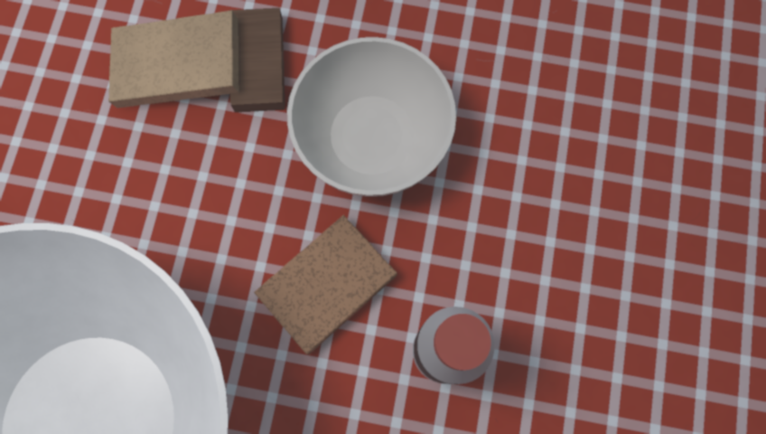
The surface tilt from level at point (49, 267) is 62 degrees.
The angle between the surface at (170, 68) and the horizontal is 9 degrees.
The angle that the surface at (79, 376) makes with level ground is 0 degrees.
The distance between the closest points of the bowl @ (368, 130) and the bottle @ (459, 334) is 0.084 m.
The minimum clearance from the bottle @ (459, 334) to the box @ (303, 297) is 0.038 m.
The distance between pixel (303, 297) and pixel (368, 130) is 0.133 m.
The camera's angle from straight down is 14 degrees.
